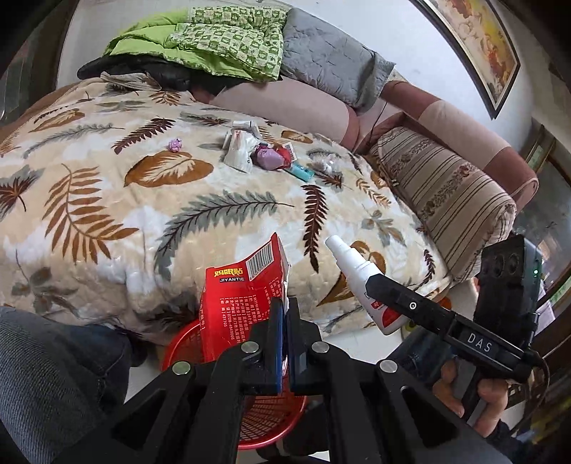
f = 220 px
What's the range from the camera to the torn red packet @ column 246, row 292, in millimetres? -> Estimated at 141 mm.
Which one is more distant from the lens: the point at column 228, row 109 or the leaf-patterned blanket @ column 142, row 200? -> The point at column 228, row 109, it's more distant.
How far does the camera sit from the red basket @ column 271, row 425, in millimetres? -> That's 249 mm.
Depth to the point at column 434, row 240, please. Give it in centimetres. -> Around 60.8 cm.
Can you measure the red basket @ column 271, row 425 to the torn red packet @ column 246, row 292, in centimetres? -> Roughly 26.3 cm.
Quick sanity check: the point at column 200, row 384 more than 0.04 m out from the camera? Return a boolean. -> true
